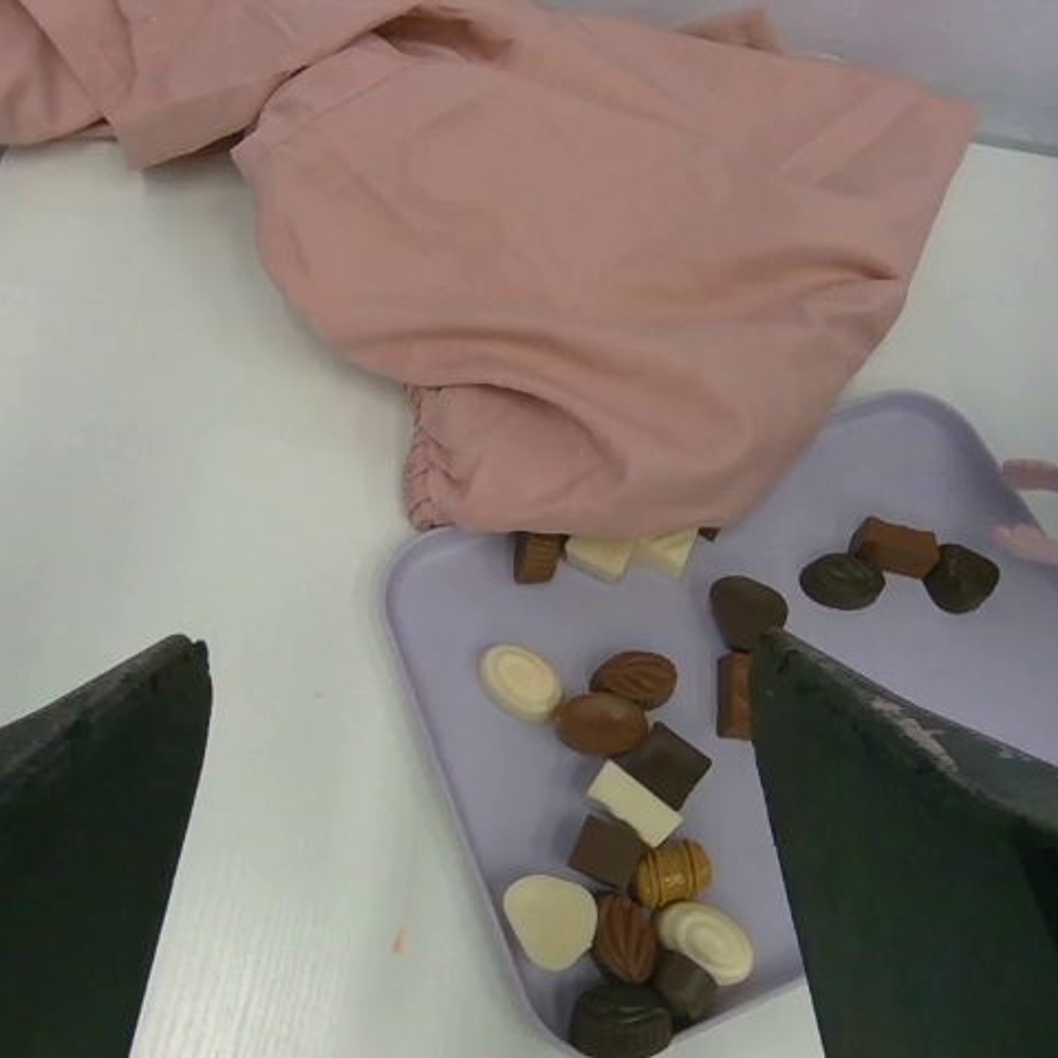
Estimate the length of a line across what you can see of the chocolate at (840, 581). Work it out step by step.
True size ≈ 3.7 cm
Endpoints: (801, 581), (884, 581)
Apparent size = 884 - 801 = 83 px
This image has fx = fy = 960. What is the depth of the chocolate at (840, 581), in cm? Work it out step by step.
Depth = focal length · true size / apparent size = 960 · 3.7 / 83 = 42.8 cm
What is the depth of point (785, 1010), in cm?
35.5
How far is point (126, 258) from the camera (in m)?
0.485
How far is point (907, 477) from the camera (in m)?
0.465
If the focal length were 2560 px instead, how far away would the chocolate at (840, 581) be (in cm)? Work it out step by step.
Depth = focal length · true size / apparent size = 2560 · 3.7 / 83 = 114.1 cm
